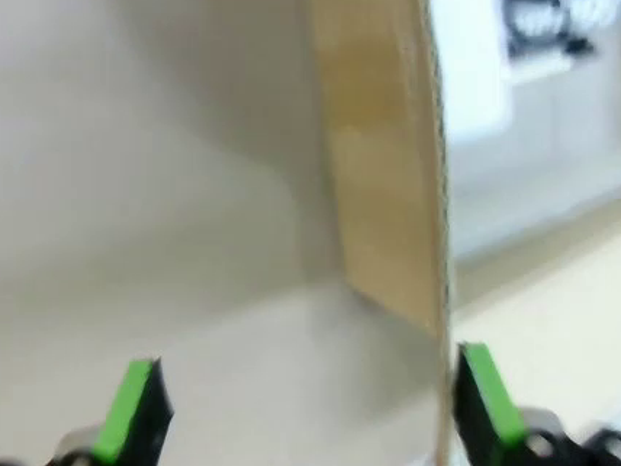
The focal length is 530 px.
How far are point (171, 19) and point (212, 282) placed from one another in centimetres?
16.0

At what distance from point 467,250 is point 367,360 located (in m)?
0.113

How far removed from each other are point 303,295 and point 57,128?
7.53 inches

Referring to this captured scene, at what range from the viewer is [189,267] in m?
0.313

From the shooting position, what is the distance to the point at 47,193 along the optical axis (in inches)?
10.40

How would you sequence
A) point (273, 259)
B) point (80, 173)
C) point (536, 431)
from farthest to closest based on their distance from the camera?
point (273, 259)
point (80, 173)
point (536, 431)

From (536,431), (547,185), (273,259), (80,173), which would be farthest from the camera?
(547,185)

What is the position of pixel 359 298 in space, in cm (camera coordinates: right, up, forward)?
(3.5, -4.7, 37.7)

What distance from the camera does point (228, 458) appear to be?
0.361m

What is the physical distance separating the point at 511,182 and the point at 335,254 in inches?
6.49

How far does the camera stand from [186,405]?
1.098 ft

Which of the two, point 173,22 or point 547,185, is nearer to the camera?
point 173,22

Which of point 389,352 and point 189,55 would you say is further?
point 389,352

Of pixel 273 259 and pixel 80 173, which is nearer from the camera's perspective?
pixel 80 173

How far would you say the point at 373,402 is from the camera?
1.349ft

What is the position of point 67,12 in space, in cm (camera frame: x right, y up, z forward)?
(-12.9, 11.8, 24.4)

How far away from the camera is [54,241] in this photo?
0.272m

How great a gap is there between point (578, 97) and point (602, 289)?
7.01 inches

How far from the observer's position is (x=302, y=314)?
0.358 meters

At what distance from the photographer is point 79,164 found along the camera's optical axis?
268 millimetres

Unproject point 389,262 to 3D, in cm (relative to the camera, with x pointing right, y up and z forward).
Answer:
(4.4, -1.6, 29.3)

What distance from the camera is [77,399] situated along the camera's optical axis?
0.299 metres

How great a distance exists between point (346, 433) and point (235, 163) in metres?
0.238
